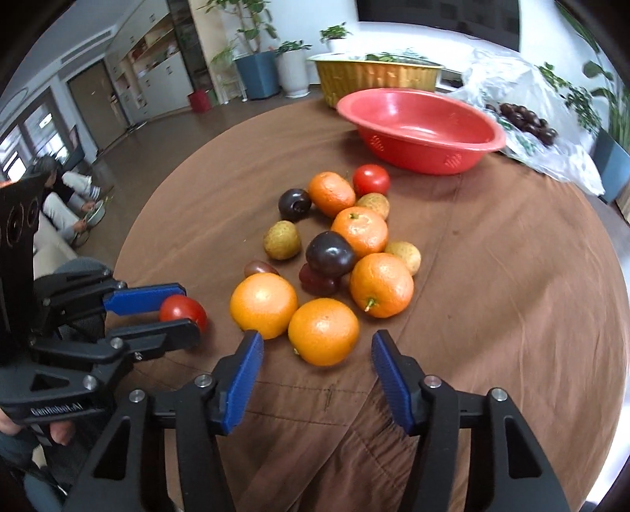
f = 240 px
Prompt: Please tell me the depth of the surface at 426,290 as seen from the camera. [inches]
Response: 5.9in.

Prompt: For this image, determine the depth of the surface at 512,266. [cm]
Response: 14.8cm.

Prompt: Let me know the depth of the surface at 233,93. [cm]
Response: 214.1cm.

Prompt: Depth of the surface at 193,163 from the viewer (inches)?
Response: 12.1in.

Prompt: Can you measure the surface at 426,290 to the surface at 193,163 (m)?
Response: 0.356m.

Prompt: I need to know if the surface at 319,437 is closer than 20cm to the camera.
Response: Yes.

